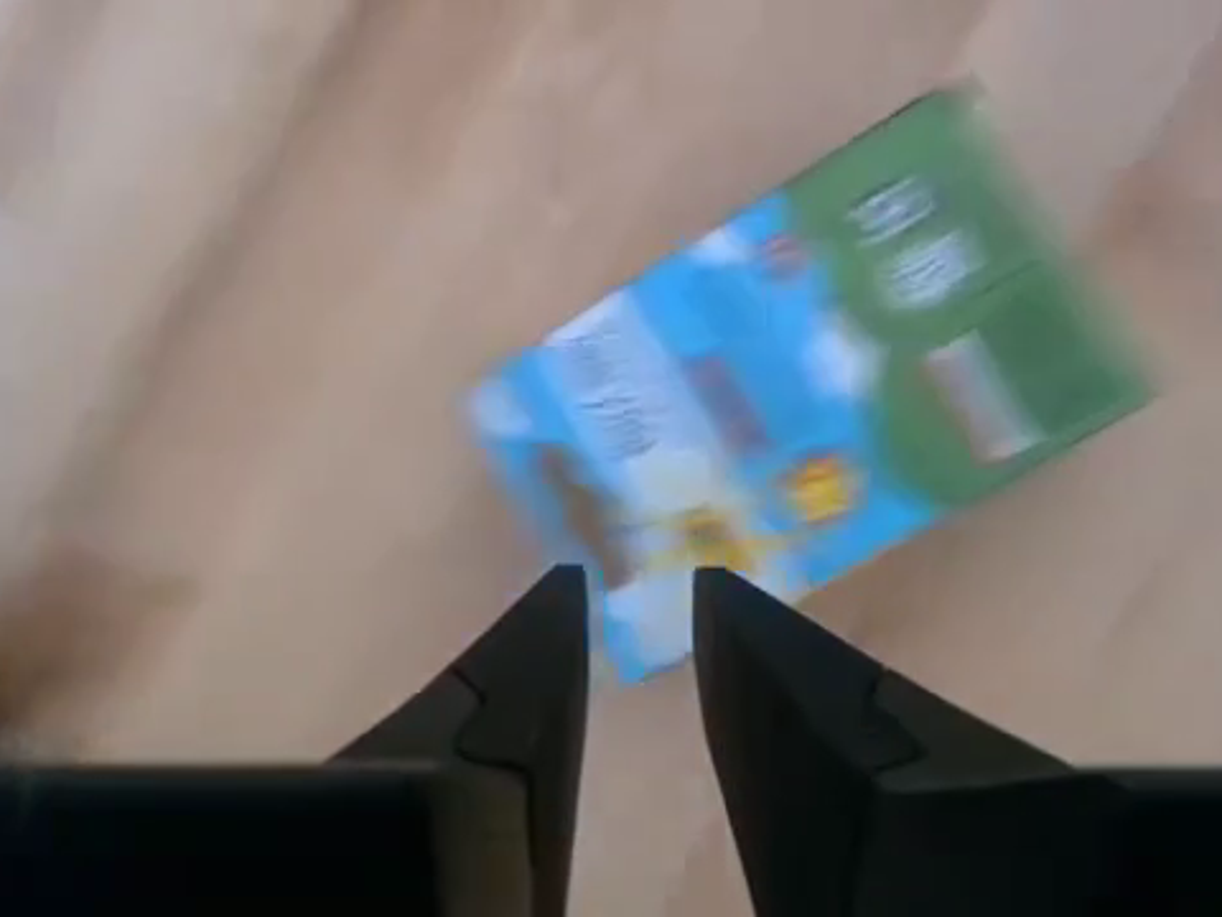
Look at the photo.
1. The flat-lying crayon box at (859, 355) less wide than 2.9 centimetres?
No.
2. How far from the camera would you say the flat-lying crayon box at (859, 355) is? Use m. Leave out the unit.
0.155
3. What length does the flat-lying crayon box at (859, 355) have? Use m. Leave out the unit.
0.110
